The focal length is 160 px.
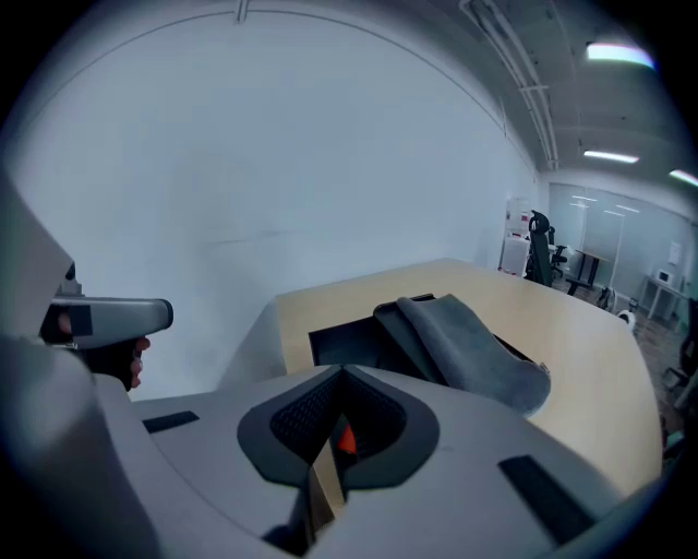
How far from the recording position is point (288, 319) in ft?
1.32

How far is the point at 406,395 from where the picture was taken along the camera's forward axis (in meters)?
0.06

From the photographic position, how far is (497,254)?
4.324ft

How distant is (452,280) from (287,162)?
2.355 feet

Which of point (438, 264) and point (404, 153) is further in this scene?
point (438, 264)

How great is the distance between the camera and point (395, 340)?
0.749 feet

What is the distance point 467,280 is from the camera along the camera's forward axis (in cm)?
55.4

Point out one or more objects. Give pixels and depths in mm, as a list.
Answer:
- box [350,339]: 276 mm

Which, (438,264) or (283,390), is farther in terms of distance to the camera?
(438,264)

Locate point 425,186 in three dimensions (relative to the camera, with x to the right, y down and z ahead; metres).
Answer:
(0.385, -0.473, 0.719)

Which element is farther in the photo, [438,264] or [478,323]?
[438,264]

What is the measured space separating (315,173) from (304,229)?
0.668ft

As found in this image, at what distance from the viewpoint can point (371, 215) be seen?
2.101 ft

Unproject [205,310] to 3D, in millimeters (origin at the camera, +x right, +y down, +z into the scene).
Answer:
(-508, 107, 470)

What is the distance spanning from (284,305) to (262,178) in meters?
0.41

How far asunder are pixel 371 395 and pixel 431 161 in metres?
1.01

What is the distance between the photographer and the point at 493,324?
300 millimetres

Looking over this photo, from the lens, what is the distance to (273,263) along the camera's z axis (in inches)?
21.03
